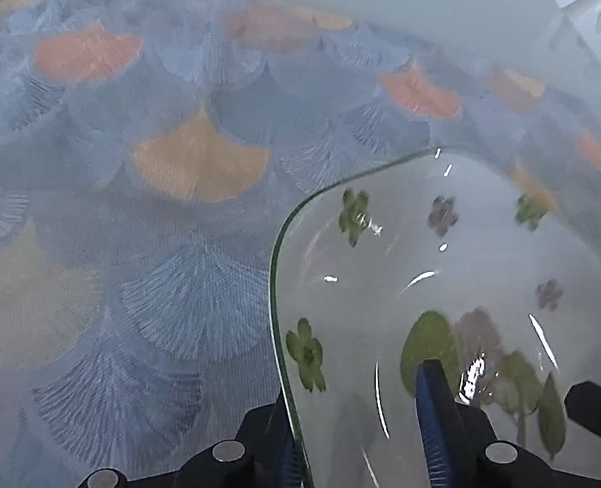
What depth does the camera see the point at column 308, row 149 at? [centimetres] 19.0 cm
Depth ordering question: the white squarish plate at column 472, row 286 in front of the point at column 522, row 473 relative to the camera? no
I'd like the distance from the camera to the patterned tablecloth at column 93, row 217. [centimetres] 14.5 cm
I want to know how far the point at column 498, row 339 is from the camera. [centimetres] 15.7 cm
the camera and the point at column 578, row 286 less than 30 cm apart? yes
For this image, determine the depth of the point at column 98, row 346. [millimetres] 126 mm
